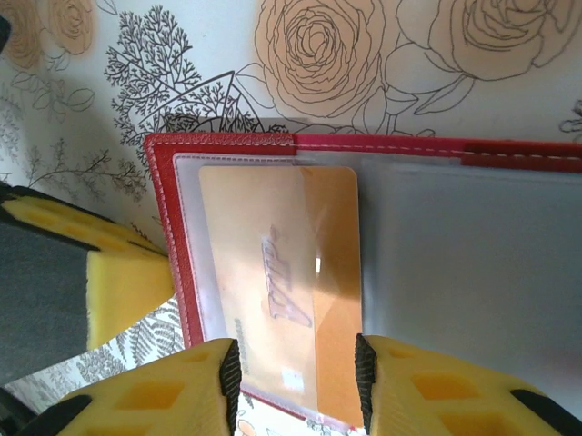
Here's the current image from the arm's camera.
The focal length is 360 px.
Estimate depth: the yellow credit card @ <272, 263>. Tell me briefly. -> Close to 111 mm.
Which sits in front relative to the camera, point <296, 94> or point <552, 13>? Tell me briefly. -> Point <552, 13> is the nearer one.
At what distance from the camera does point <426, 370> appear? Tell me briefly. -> Close to 70 mm.
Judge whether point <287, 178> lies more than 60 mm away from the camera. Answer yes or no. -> yes
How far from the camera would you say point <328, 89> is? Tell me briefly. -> Estimated at 93 mm.
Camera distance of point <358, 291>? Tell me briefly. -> About 98 mm from the camera.
